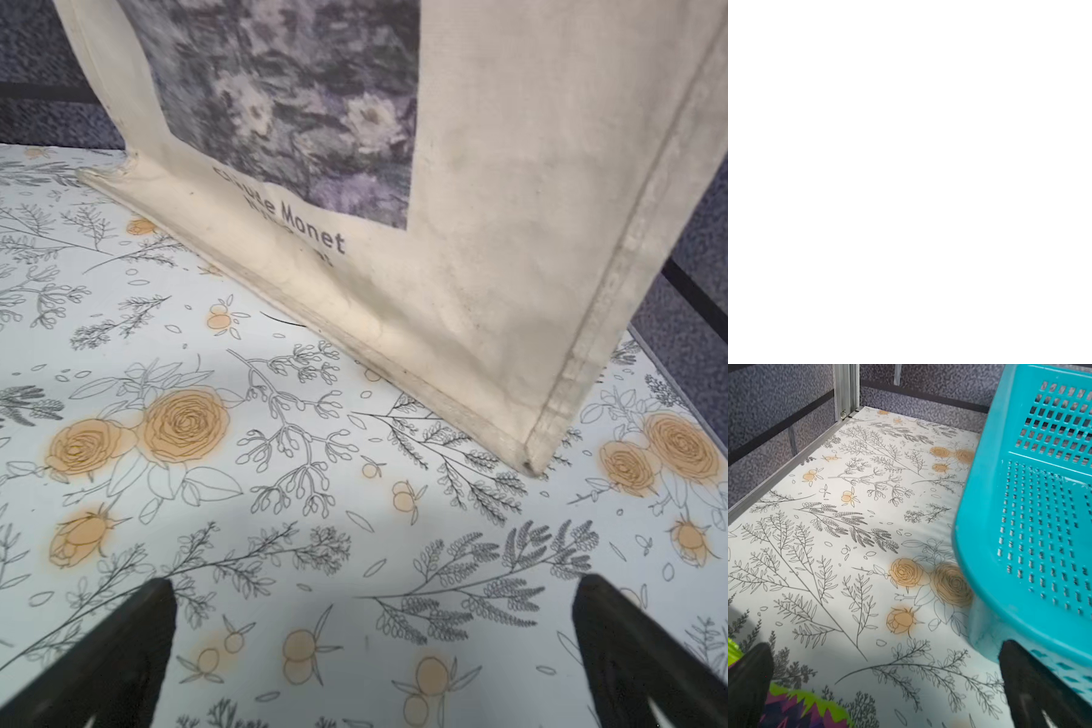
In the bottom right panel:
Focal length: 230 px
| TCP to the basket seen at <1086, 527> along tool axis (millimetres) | 153 |
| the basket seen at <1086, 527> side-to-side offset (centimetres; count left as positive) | -21 |
